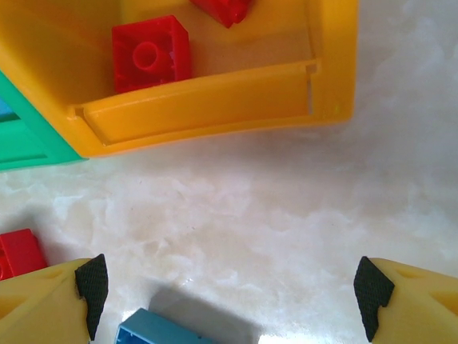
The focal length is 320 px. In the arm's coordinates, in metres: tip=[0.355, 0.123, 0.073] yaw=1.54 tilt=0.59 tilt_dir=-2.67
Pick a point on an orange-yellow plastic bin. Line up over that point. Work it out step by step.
Orange-yellow plastic bin: at (280, 70)
Going straight down, the gripper lands at: (268, 234)
Error right in the image ≈ 0.013 m
Error up in the image ≈ 0.065 m
Image right, in the arm's axes = (cos(yaw), sin(yaw)) = (cos(1.54), sin(1.54)) = (0.031, 1.000)
Image up, in the arm's axes = (-sin(yaw), cos(yaw)) = (-1.000, 0.031)
Move = error right · image right + error up · image up = 0.013 · (0.031, 1.000) + 0.065 · (-1.000, 0.031) = (-0.065, 0.015) m
New position = tip + move = (0.355, 0.123) + (-0.065, 0.015) = (0.290, 0.138) m
Distance to move = √((-0.065)² + 0.015²) = 0.067 m
Lined up already (within 0.02 m)? 0.067 ≥ 0.02, so no
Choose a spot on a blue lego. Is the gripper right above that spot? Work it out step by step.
Blue lego: at (145, 327)
Going straight down, the gripper lands at: (268, 234)
Error right in the image ≈ -0.058 m
Error up in the image ≈ -0.046 m
Image right, in the arm's axes = (cos(yaw), sin(yaw)) = (cos(1.54), sin(1.54)) = (0.031, 1.000)
Image up, in the arm's axes = (-sin(yaw), cos(yaw)) = (-1.000, 0.031)
Move = error right · image right + error up · image up = -0.058 · (0.031, 1.000) + (-0.046) · (-1.000, 0.031) = (0.044, -0.059) m
New position = tip + move = (0.355, 0.123) + (0.044, -0.059) = (0.399, 0.064) m
Distance to move = √(0.044² + (-0.059)²) = 0.074 m
Lined up (within 0.02 m)? 0.074 ≥ 0.02, so no
